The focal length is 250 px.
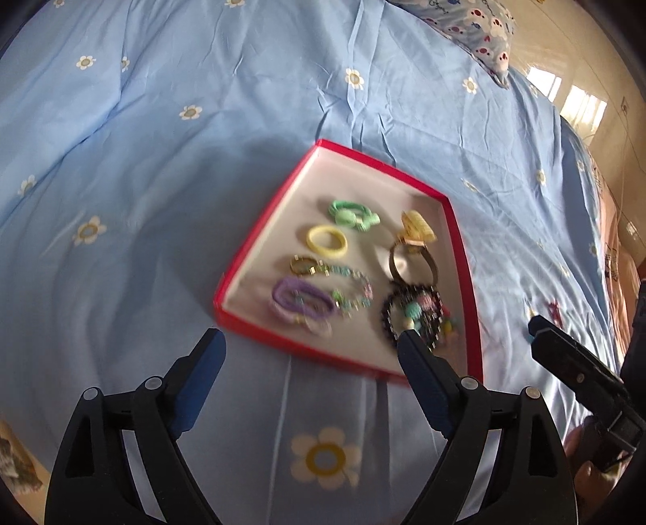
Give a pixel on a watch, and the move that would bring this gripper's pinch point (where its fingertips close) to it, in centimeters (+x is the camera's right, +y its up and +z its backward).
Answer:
[412,263], offset (10.5, 3.8, -11.6)

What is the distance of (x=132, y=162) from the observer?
0.277 metres

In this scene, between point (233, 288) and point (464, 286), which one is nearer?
point (233, 288)

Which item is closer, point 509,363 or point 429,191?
point 509,363

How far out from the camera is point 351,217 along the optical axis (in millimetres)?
241

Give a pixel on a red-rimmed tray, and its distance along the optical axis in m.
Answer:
[258, 250], 0.204 m

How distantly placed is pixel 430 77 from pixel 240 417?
669mm

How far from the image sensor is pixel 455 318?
0.688ft

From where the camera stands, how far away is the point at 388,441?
0.134 meters

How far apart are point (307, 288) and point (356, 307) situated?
0.146 ft

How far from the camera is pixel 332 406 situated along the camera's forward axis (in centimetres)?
14.7

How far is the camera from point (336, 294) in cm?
19.6

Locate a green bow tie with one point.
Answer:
(353, 214)

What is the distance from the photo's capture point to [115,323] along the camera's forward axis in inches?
6.01

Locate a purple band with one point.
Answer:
(298, 302)

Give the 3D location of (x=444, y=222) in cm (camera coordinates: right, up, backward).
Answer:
(18.5, 6.0, -30.7)

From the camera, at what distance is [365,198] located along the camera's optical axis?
0.298m

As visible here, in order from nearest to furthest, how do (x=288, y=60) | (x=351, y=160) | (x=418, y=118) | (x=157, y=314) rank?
(x=157, y=314) < (x=351, y=160) < (x=288, y=60) < (x=418, y=118)

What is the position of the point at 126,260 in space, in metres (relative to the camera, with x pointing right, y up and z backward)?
(-0.178, 0.005, -0.191)

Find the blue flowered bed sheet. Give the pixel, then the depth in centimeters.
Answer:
(162, 162), 28.5 centimeters

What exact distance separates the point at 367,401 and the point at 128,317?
0.631ft

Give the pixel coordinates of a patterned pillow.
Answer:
(480, 28)

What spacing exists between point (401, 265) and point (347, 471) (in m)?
0.192
